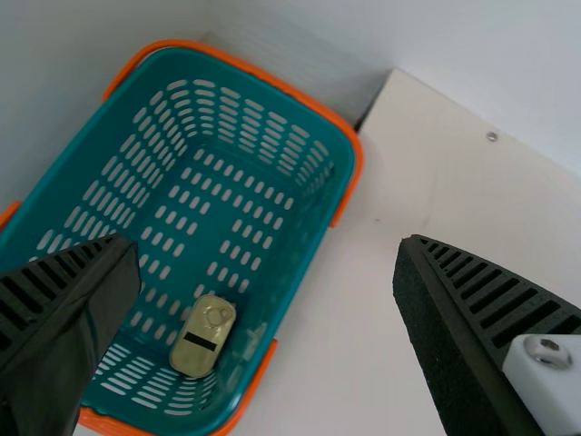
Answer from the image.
Query: How long is the gold tin in reality?
Result: Approximately 10.3 centimeters
Query: Exceeds 13 centimeters in width: the gold tin? Write 1 for yes and 0 for no.
Result: 0
Query: Tell me the distance from the viewpoint to the basket.
Result: Approximately 50.7 centimeters
Query: Camera distance of the gold tin?
Result: Approximately 45.7 centimeters
